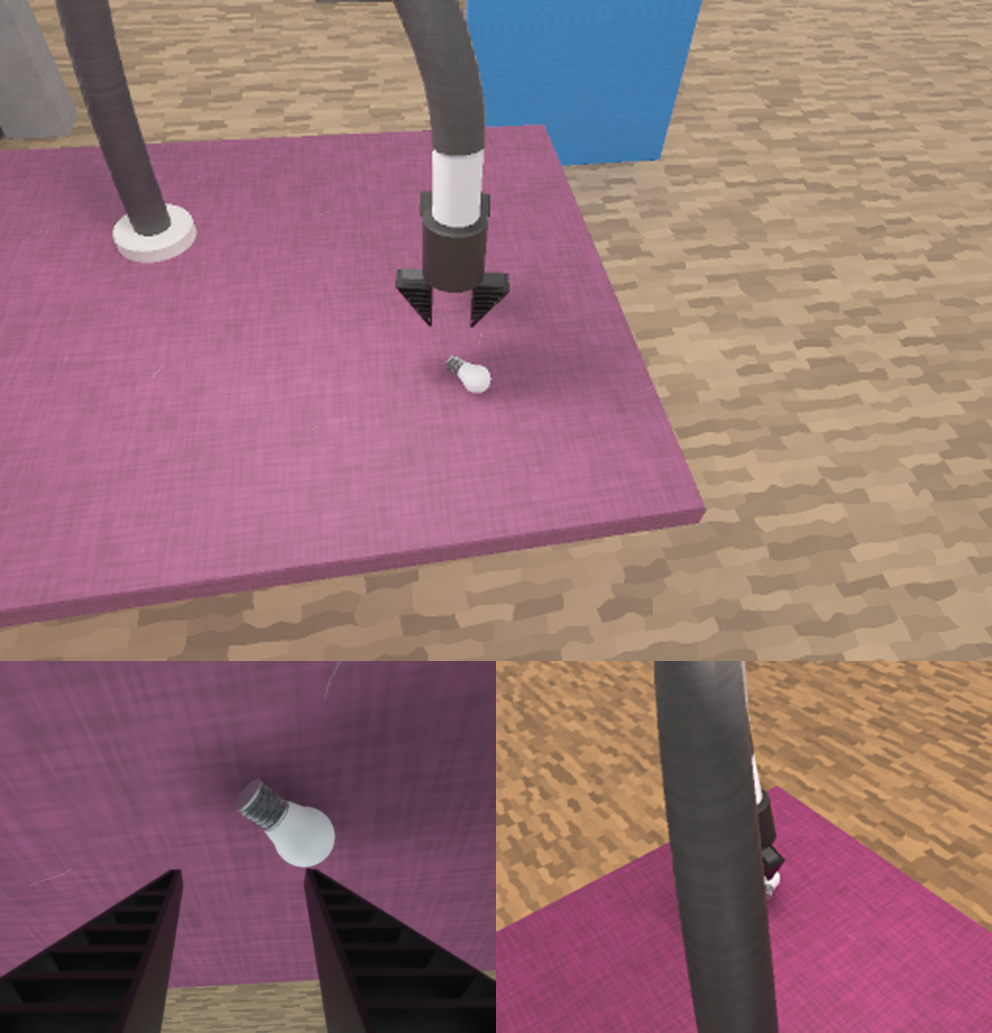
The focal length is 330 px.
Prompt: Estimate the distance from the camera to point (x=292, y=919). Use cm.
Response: 22.2

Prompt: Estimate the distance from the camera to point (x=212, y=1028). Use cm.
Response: 193.1

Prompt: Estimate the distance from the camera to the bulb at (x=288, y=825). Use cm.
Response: 14.3

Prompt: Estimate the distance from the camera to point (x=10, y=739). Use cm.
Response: 14.4

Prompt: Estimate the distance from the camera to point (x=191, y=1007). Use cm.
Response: 175.4

